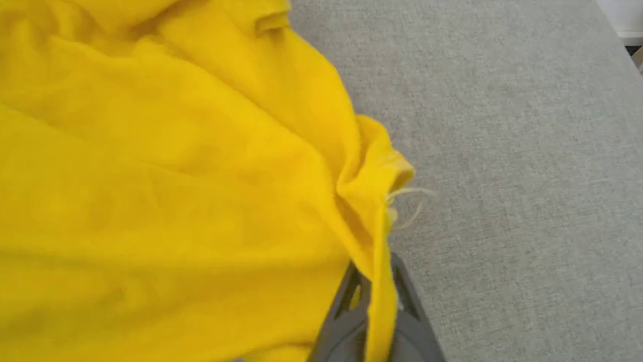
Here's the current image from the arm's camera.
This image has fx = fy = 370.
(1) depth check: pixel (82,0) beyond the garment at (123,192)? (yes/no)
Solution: Yes
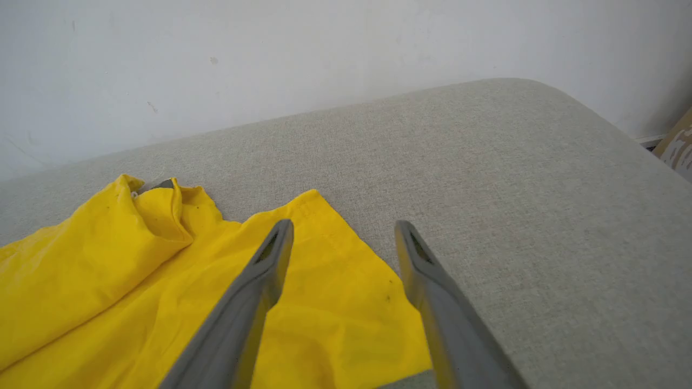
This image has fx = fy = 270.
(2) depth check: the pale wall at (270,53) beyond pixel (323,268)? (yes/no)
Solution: Yes
